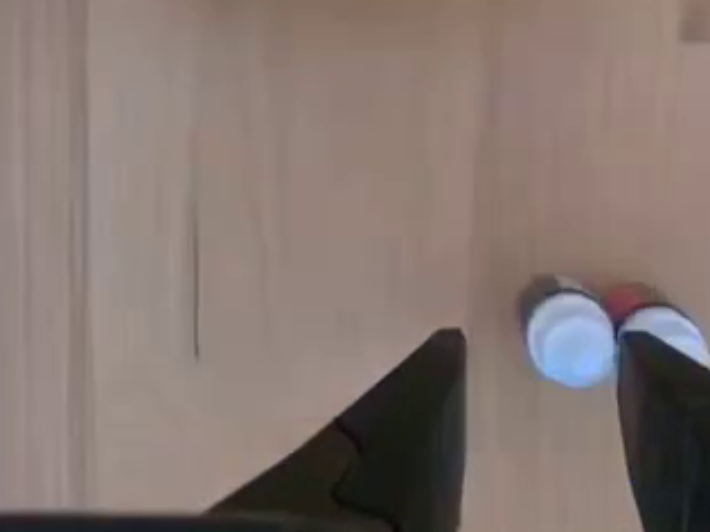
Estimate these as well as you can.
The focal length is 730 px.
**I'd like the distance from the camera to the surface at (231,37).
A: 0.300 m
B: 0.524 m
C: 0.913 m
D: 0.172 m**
D

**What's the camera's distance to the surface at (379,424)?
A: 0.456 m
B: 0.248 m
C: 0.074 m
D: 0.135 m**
C

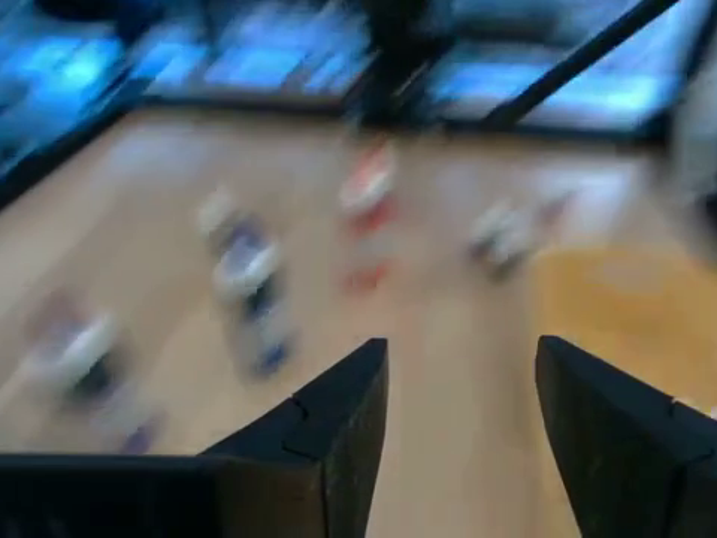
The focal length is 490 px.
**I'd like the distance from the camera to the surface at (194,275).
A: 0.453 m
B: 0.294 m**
A

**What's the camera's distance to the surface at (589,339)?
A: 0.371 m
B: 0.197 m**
A

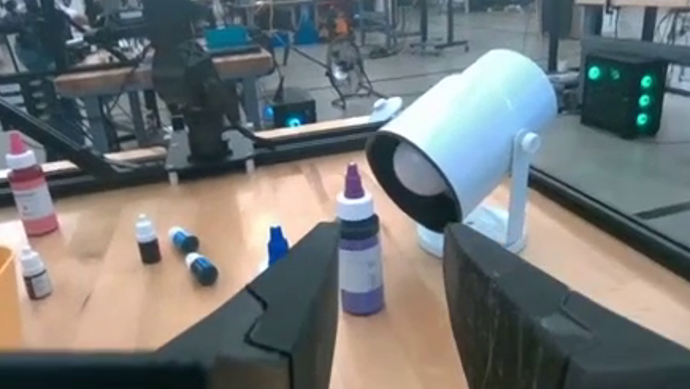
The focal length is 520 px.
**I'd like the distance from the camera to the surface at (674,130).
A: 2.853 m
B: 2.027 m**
A

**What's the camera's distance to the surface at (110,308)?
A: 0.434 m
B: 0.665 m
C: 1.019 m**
A

